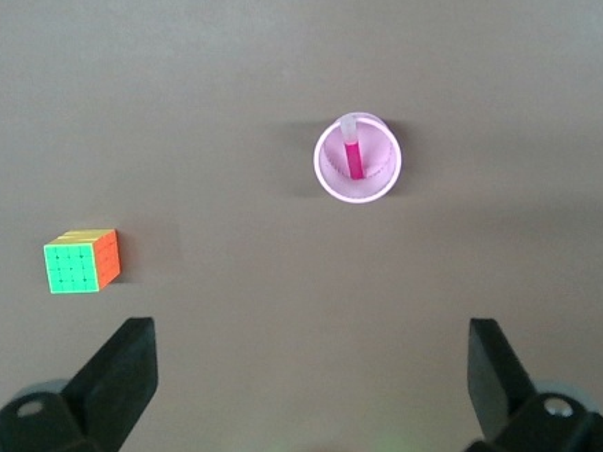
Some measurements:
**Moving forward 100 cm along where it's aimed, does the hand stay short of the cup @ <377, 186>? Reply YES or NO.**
NO

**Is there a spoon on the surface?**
No, there is no spoon in view.

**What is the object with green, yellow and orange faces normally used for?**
Solving as a puzzle

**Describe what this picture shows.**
Two dark gripper fingers reach in above a plain grey-brown surface that holds a puzzle cube and a pale pink cup with a pink and white marker-like item inside it.

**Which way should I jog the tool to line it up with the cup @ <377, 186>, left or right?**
right

